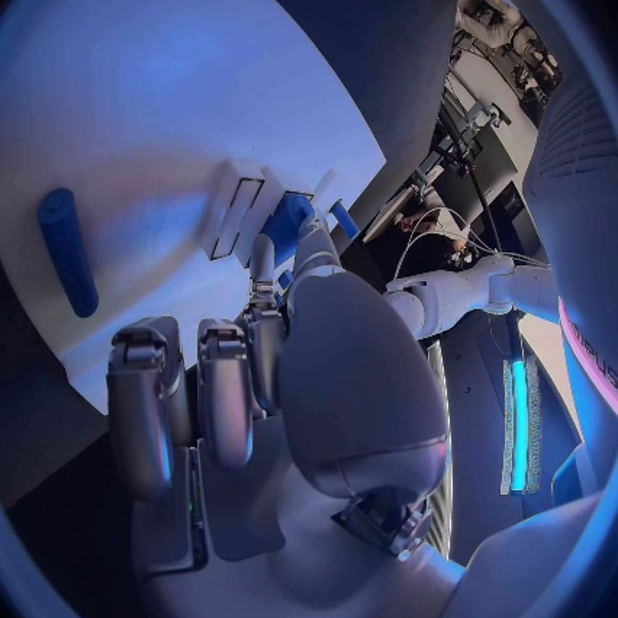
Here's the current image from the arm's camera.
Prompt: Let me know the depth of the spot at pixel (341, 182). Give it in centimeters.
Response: approx. 20.2 cm

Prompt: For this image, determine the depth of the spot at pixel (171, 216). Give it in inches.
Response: approx. 3.2 in

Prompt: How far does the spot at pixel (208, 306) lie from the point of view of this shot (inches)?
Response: approx. 7.6 in

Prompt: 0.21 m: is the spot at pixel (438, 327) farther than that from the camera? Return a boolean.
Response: true

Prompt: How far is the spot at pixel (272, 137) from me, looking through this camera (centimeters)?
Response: approx. 9.3 cm

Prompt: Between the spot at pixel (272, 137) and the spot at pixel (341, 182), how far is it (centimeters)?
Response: approx. 12.9 cm

